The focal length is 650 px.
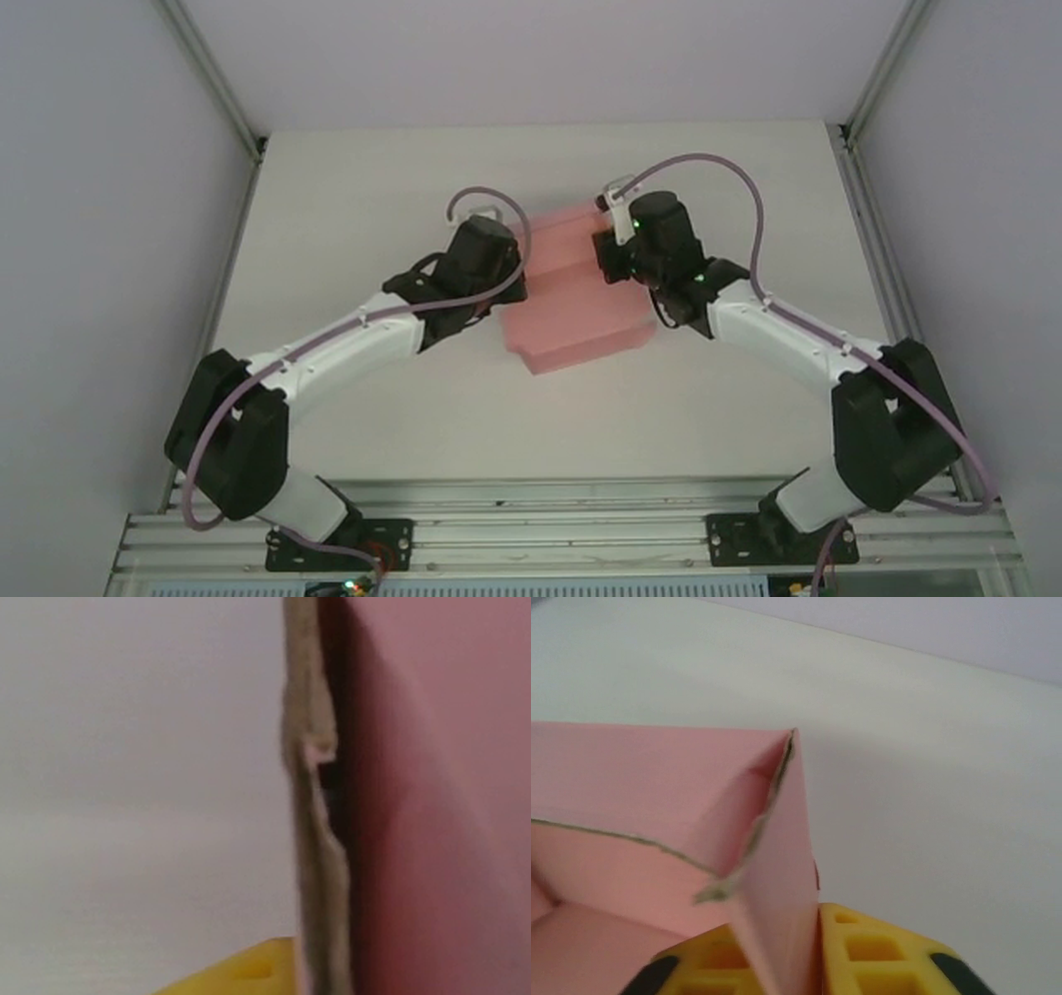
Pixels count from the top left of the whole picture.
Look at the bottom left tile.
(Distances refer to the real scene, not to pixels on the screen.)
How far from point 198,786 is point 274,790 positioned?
0.029m

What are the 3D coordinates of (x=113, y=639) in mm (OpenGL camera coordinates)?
(-57, 60, -247)

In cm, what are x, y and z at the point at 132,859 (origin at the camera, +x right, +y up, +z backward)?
(-4.6, -2.1, -23.3)

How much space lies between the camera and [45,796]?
23.0cm

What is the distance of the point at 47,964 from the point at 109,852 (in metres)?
0.040

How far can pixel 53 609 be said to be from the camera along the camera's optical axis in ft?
0.800

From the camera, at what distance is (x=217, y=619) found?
0.853 feet

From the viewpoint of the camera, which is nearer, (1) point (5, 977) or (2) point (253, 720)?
(1) point (5, 977)

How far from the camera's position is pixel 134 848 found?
0.234 metres

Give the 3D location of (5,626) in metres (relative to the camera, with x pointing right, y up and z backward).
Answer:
(-0.094, 0.062, -0.238)

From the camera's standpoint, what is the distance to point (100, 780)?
0.773 ft

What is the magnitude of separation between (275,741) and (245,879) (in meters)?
0.055

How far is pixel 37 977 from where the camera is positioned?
21.8cm

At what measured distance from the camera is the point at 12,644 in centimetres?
23.7

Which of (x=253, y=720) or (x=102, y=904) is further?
(x=253, y=720)

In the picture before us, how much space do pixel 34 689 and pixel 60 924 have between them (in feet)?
0.270

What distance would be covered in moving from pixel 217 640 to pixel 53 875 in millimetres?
107

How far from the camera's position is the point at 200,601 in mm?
260

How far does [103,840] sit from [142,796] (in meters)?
0.020

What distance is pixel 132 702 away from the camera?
24.4cm
